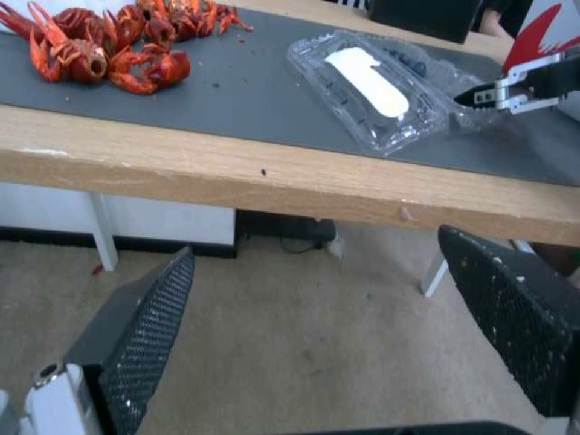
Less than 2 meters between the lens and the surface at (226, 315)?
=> Yes
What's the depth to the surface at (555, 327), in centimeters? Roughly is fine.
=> 7 centimeters
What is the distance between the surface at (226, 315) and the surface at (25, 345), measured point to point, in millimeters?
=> 591 millimeters
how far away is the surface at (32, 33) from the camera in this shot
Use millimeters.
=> 267 millimeters
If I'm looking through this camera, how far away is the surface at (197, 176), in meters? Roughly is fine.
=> 0.22 meters
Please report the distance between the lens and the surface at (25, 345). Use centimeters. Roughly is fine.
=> 87 centimeters
